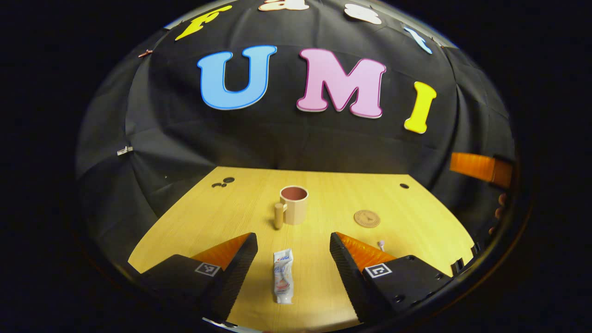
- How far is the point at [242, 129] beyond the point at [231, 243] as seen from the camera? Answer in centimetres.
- By about 46.1cm.
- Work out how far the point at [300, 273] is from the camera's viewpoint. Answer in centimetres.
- I'd say 24.5cm.
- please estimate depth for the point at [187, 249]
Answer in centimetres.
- About 25.0cm from the camera.
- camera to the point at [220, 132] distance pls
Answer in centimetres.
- It's 57.8cm away.
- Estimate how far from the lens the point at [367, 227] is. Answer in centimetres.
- It's roughly 37.5cm from the lens.
